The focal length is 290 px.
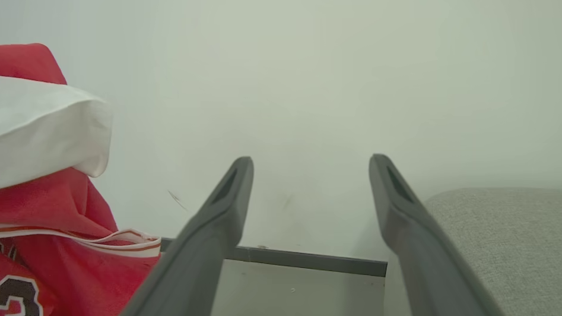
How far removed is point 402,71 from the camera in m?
0.41

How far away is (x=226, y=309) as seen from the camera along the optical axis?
0.61 m

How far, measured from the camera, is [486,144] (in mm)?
435

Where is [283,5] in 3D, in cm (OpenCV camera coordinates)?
(0.5, -21.7, 40.9)

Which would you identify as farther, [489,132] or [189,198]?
[189,198]

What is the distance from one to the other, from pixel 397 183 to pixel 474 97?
1.347 feet

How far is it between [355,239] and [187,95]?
43.2 centimetres

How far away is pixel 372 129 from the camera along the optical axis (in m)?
0.47

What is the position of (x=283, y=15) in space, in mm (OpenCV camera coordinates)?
(4, -205, 416)

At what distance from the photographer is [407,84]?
1.375ft

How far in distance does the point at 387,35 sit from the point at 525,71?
19.1 cm

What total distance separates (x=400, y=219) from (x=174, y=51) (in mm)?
500

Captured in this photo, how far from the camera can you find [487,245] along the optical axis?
0.27 meters

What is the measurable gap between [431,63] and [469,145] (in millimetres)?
148

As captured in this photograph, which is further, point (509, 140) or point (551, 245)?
point (509, 140)

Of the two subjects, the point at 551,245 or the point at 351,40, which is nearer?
the point at 551,245

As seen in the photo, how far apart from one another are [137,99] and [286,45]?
1.007 feet

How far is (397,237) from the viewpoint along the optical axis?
0.08 metres

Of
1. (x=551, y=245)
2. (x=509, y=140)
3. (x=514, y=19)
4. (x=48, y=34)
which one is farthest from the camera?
(x=48, y=34)

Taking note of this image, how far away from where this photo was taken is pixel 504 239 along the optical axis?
273 mm

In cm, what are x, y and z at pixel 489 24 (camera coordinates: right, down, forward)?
(26.8, -17.1, 35.3)

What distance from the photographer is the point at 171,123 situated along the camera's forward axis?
22.26 inches

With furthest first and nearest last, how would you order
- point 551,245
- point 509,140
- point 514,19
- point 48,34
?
point 48,34 > point 509,140 > point 514,19 > point 551,245
